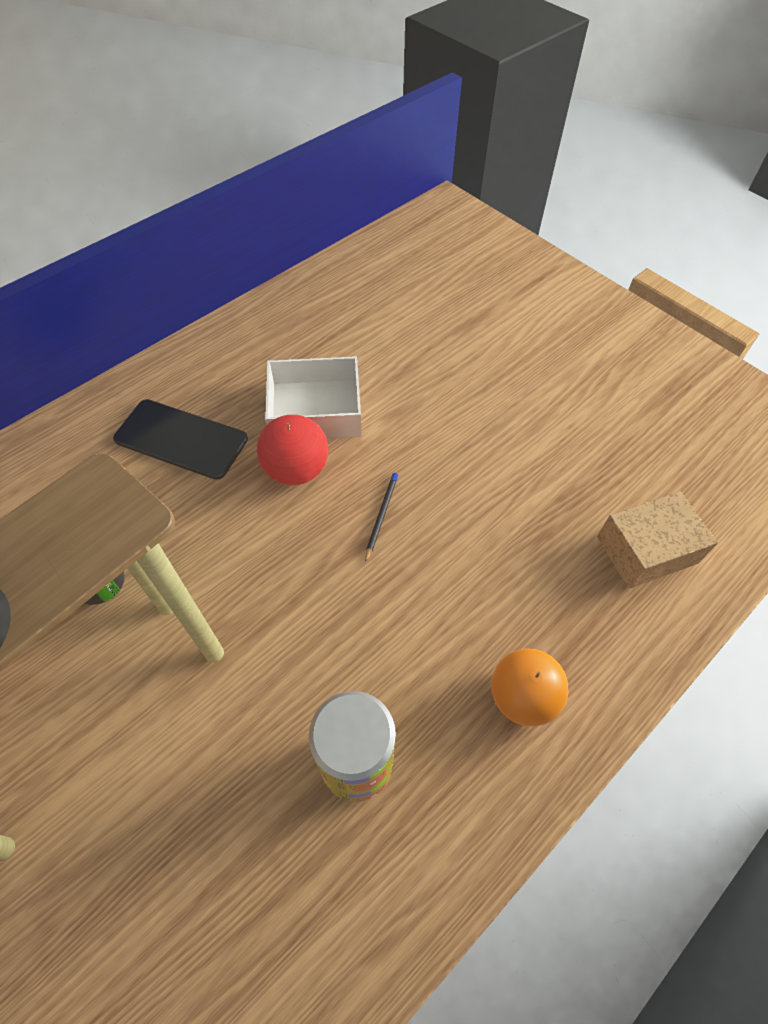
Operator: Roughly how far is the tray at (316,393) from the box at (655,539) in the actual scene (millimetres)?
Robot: around 437 mm
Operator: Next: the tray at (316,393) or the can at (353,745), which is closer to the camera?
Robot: the can
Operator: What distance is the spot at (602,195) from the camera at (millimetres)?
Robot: around 2381 mm
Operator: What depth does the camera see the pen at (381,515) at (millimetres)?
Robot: around 719 mm
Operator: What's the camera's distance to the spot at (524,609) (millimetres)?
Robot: around 669 mm
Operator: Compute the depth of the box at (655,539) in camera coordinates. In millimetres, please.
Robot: around 658 mm
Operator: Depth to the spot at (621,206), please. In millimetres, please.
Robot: around 2347 mm
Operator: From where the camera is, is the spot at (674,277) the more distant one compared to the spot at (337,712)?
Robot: yes
